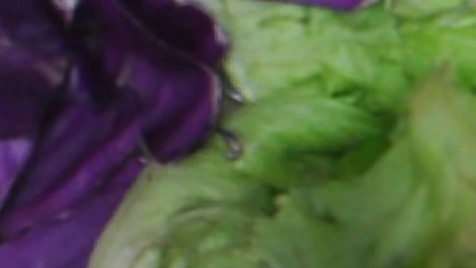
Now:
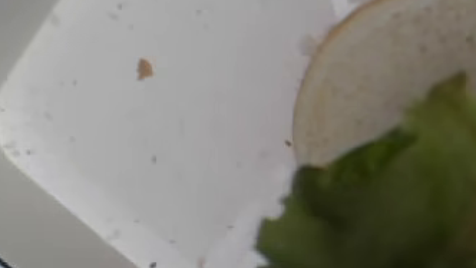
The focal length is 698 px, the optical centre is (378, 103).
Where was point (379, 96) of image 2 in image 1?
out of view
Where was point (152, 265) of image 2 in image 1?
out of view
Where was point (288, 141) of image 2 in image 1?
out of view
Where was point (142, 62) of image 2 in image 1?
out of view
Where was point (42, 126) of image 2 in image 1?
out of view
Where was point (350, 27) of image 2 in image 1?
out of view
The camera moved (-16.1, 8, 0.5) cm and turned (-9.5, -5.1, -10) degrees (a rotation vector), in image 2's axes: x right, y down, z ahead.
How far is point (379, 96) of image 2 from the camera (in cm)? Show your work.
Same point in image 1: out of view, so can't triangulate
Estimated depth: about 18.5 cm
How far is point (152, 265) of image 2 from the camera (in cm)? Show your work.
Same point in image 1: out of view, so can't triangulate
Estimated depth: about 23.8 cm
